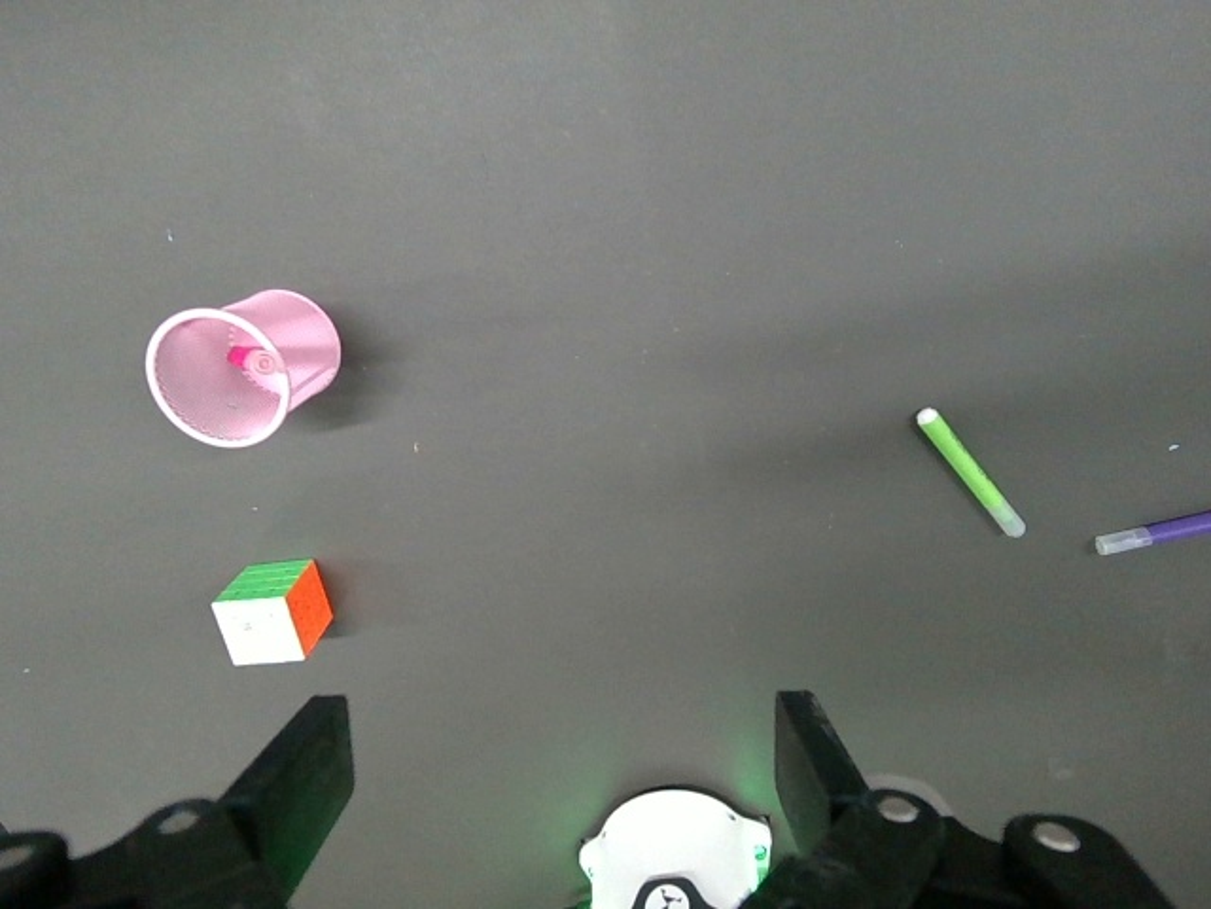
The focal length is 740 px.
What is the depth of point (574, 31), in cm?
45.8
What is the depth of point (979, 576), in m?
0.60
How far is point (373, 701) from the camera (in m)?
0.67
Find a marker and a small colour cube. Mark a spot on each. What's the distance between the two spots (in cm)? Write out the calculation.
Marker: pixel (931, 421), depth: about 53.5 cm
Small colour cube: pixel (275, 610), depth: about 56.6 cm
Gap across the image: about 51.6 cm
Depth gap = 56.6 - 53.5 = 3.1 cm
Distance = sqrt(gap across the image^2 + depth gap^2) = sqrt(51.6^2 + 3.1^2) = 51.7 cm
